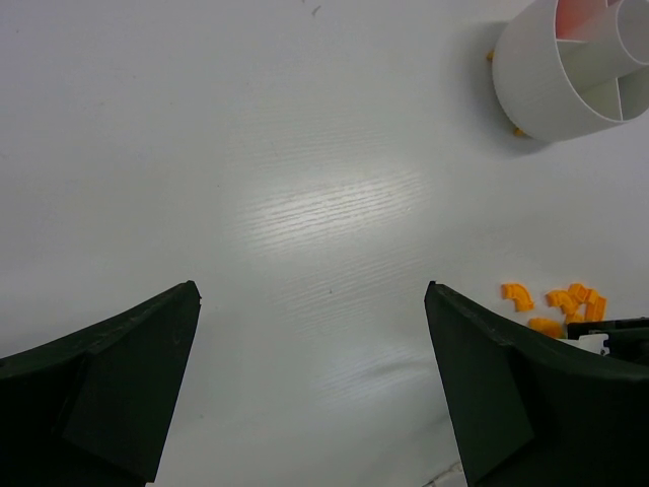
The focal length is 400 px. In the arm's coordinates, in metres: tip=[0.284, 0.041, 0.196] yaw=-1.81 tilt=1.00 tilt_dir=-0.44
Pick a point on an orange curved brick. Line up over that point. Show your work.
Orange curved brick: at (514, 291)
Where the gripper would land: (250, 288)
Error right in the image ≈ 0.282 m
Error up in the image ≈ -0.006 m
Image right, in the arm's axes = (cos(yaw), sin(yaw)) = (cos(-1.81), sin(-1.81)) = (-0.237, -0.972)
Image up, in the arm's axes = (-sin(yaw), cos(yaw)) = (0.972, -0.237)
Move = error right · image right + error up · image up = 0.282 · (-0.237, -0.972) + (-0.006) · (0.972, -0.237) = (-0.073, -0.273) m
Goal = tip + move = (0.284, 0.041) + (-0.073, -0.273) = (0.211, -0.232) m
Length of the move = √((-0.073)² + (-0.273)²) = 0.283 m
Lined up before the move (within 0.02 m)? 0.283 ≥ 0.02, so no
